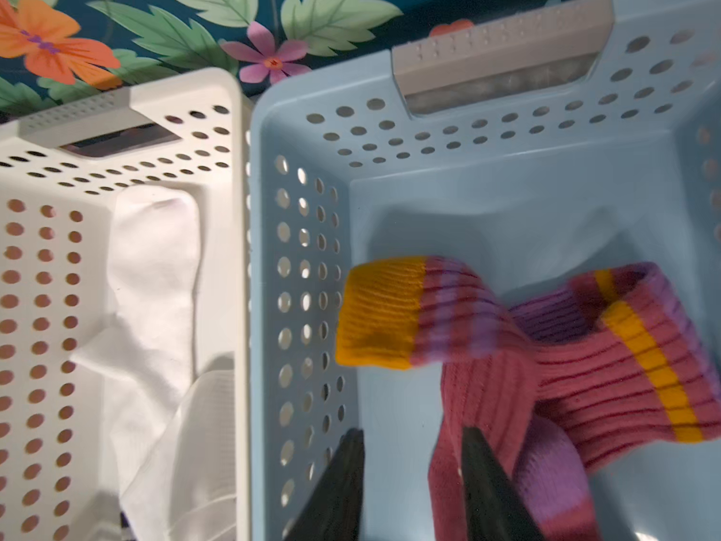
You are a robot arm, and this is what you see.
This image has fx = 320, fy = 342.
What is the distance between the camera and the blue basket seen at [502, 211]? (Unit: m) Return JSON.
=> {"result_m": 0.180}
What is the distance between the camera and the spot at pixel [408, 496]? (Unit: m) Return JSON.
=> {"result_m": 0.191}
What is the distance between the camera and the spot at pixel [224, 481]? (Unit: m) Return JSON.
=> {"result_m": 0.209}
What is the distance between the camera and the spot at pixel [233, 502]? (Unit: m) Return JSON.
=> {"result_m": 0.215}
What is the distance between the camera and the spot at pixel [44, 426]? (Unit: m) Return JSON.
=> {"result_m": 0.254}
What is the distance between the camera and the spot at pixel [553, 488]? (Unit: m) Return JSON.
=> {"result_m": 0.134}
